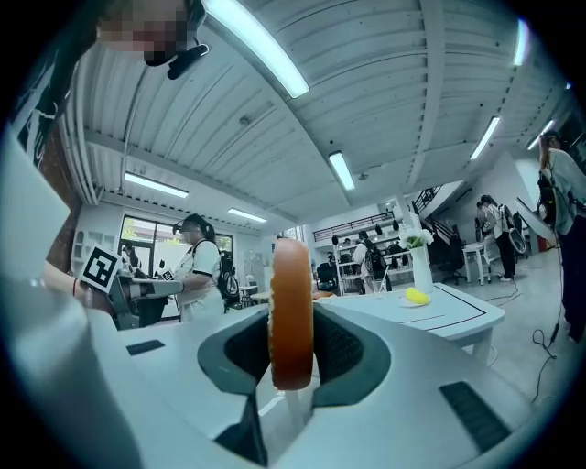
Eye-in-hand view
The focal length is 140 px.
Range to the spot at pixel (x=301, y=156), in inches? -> ~87.8in
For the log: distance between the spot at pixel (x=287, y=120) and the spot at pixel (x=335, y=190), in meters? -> ~2.273m
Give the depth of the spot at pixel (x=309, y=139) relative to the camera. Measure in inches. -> ~67.0in
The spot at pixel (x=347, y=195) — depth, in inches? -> ~148.1in
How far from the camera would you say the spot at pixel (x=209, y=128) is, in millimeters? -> ~1435mm
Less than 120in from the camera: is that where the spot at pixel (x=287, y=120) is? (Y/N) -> Y
